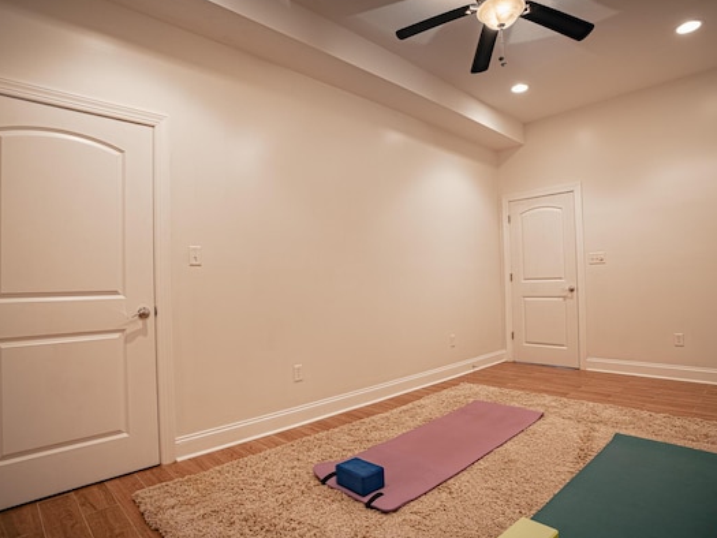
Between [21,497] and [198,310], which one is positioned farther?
[198,310]

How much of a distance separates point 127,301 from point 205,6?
5.89 feet

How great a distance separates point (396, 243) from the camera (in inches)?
161

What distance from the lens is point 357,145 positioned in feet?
12.3

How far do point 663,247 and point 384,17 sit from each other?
3529mm

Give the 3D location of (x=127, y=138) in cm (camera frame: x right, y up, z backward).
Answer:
(-135, 76, -255)

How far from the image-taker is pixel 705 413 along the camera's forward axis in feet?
9.98

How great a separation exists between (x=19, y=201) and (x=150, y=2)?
52.9 inches

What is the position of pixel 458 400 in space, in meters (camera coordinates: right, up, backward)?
(0.86, -1.13, -3.57)

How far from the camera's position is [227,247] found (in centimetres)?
291

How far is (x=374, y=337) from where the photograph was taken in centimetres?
381

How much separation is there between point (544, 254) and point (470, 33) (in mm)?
2799

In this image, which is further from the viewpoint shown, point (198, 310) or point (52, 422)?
point (198, 310)

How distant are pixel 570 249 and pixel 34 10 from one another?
5.00 metres

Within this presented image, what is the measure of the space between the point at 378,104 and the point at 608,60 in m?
2.10

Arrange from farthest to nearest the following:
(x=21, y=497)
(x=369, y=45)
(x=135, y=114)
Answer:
(x=369, y=45) > (x=135, y=114) > (x=21, y=497)

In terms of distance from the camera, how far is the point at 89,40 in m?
2.44

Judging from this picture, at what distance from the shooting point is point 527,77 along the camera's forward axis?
399 cm

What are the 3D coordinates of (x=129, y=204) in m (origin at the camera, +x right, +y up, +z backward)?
(-1.34, 0.38, -2.53)

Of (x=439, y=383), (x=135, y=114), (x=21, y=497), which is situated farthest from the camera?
(x=439, y=383)

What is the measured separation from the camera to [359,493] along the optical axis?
202 cm

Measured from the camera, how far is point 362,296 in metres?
3.74

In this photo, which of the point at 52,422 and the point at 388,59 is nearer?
the point at 52,422
